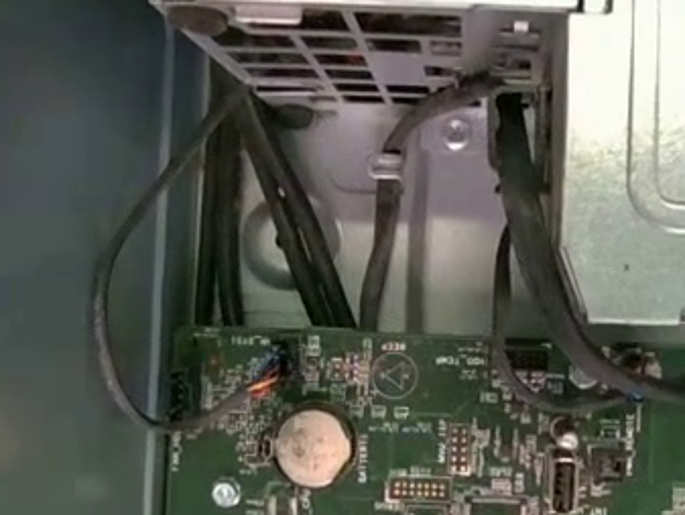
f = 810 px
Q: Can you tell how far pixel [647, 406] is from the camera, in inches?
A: Depth: 8.1 in.
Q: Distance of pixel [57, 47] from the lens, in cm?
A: It's about 16.6 cm away.
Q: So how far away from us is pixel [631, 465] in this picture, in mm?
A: 206 mm, roughly.
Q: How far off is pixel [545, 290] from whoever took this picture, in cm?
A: Approximately 14.2 cm.
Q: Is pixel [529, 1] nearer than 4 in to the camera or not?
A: No
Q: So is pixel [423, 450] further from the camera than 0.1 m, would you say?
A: Yes
